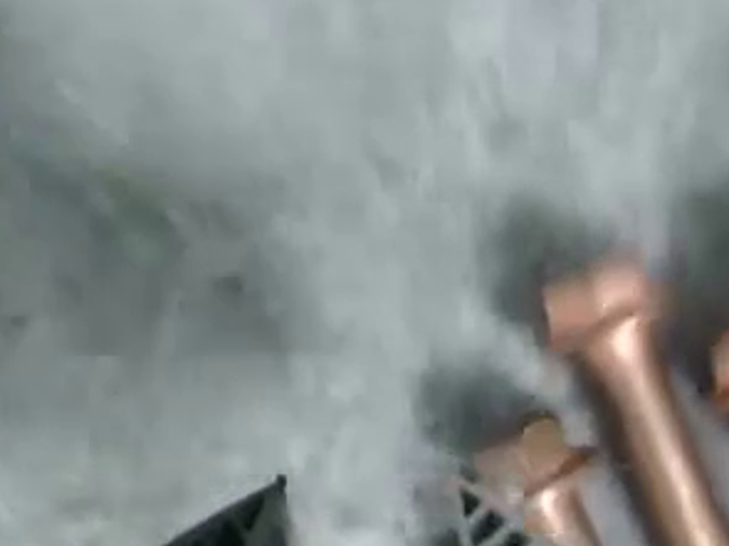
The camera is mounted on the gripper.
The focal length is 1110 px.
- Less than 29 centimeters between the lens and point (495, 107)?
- Yes.
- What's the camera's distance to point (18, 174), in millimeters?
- 164 millimeters.
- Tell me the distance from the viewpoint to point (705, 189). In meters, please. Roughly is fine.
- 0.16 meters.
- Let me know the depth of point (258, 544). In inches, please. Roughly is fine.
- 5 inches.
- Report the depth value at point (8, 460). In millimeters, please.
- 161 millimeters.
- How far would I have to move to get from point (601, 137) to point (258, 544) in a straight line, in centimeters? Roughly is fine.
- 8 centimeters.
